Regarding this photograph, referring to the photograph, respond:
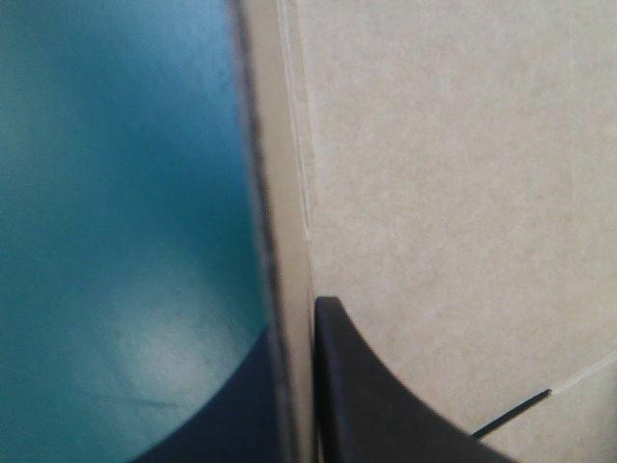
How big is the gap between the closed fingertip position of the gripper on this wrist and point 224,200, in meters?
0.14

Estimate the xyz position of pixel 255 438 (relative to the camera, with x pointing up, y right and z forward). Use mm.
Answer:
(-30, -6, 63)

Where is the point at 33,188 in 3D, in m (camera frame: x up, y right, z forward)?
(0.010, -0.137, 0.244)

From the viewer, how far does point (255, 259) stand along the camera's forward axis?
0.813ft

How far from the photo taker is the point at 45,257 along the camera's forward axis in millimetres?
247

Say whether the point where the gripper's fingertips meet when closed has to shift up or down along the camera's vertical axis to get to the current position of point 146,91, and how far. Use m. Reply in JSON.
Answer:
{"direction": "up", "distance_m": 0.090}

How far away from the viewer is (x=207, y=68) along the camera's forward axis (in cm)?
24.1

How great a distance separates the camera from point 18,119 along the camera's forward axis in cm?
24.1

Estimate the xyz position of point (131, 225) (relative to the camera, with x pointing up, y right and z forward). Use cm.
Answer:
(-0.9, -8.9, 24.6)

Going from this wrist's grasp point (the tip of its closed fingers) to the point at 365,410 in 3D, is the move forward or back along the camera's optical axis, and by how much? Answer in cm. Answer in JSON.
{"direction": "back", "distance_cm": 4.9}

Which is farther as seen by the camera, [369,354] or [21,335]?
[21,335]

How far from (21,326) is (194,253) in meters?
0.10

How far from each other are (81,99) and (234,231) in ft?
0.33

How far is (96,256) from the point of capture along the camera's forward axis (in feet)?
0.81

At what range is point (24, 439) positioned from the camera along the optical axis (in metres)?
0.25

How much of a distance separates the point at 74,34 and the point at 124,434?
20.7cm

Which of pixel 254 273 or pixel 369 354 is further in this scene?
pixel 254 273

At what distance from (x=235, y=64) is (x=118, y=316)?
14.3 centimetres

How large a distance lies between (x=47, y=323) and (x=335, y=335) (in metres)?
0.21

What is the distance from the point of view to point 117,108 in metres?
0.24

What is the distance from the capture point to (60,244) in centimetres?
24.7

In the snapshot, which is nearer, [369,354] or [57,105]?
[369,354]

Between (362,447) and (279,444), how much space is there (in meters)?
0.01

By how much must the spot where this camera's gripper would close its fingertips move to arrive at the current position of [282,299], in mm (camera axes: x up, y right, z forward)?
(-16, -13, 129)

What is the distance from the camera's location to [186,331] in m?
0.25
